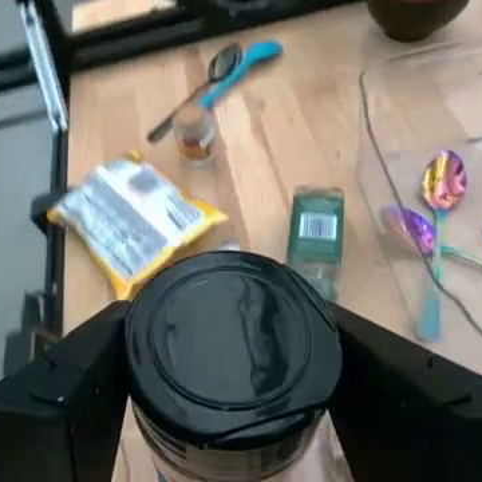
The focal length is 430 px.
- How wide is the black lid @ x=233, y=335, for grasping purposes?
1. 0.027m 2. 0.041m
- 2.
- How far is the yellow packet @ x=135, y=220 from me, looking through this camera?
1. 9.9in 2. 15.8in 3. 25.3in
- 2.
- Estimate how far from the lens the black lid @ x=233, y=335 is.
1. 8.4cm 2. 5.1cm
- 1.
